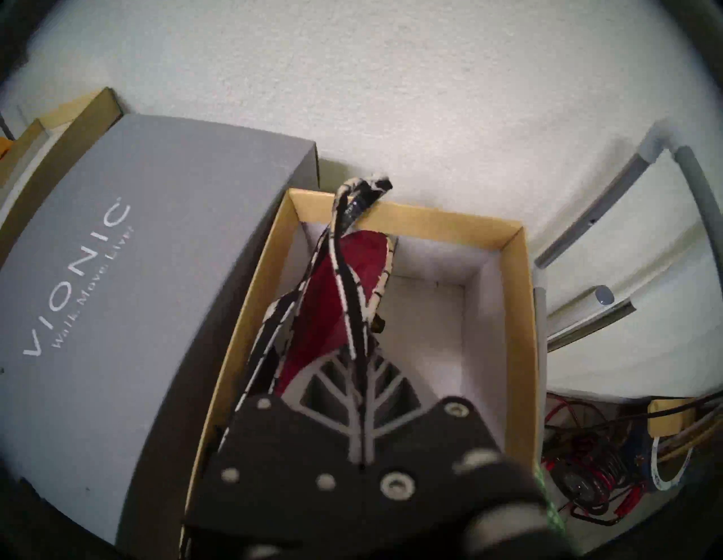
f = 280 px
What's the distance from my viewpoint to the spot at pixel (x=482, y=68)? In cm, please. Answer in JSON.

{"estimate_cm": 16.2}

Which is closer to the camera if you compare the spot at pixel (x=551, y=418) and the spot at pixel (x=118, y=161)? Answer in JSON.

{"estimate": "spot at pixel (x=118, y=161)"}

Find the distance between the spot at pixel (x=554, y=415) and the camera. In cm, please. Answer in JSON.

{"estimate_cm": 99.8}

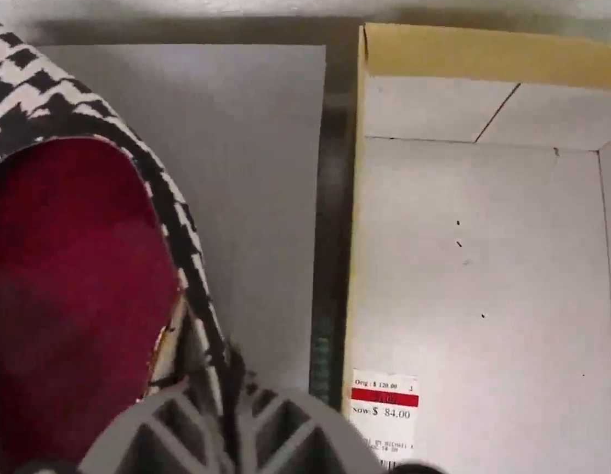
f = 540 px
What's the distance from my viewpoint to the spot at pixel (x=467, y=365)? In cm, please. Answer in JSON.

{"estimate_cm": 26.6}

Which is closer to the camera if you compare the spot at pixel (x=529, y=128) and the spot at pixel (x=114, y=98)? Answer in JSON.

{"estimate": "spot at pixel (x=114, y=98)"}

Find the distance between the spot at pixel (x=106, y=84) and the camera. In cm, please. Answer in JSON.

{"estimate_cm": 18.0}

